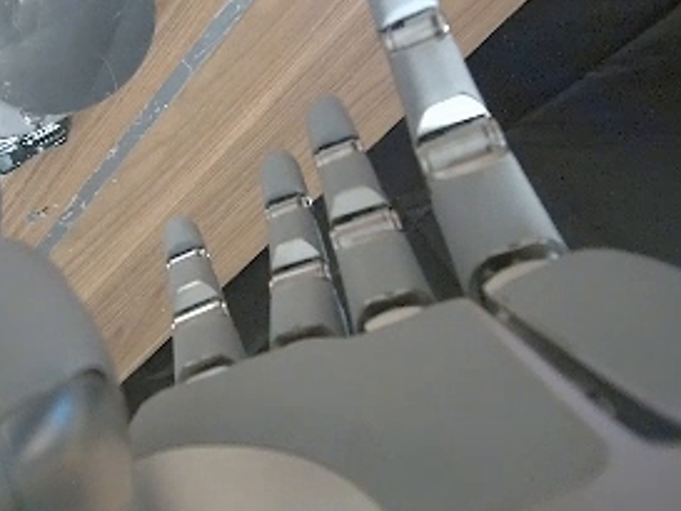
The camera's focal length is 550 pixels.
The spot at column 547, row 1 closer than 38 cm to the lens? No.
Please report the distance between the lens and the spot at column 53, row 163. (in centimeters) 38.1 cm.
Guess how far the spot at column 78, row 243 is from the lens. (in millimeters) 451 mm.
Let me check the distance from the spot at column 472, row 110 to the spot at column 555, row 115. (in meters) 0.545 m.
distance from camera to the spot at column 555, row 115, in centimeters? 61.7 cm.
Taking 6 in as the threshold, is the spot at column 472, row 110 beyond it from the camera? No.
